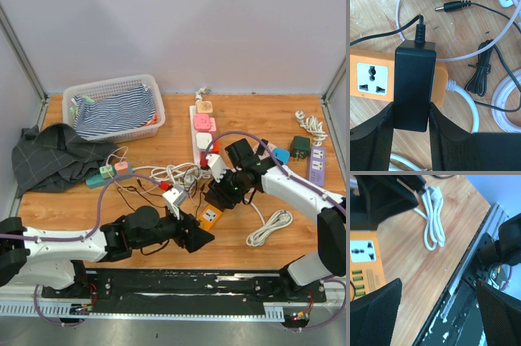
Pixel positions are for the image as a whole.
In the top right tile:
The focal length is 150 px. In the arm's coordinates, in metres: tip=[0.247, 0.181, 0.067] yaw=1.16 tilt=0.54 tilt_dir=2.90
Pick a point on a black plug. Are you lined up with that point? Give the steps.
Black plug: at (414, 78)
Spot straight below the gripper: (411, 104)
Offset right in the image ≈ 0.006 m
Offset up in the image ≈ 0.034 m
Image right, in the arm's axes = (cos(yaw), sin(yaw)) = (cos(1.16), sin(1.16)) = (0.399, 0.917)
Image up, in the arm's axes = (-sin(yaw), cos(yaw)) = (-0.917, 0.399)
Move = offset right × image right + offset up × image up = 0.006 × (0.399, 0.917) + 0.034 × (-0.917, 0.399) = (-0.029, 0.019) m
Goal = tip + move = (0.247, 0.181) + (-0.029, 0.019) = (0.218, 0.200) m
Distance to move = √((-0.029)² + 0.019²) = 0.035 m
Lined up (within 0.02 m)? 0.035 ≥ 0.02, so no
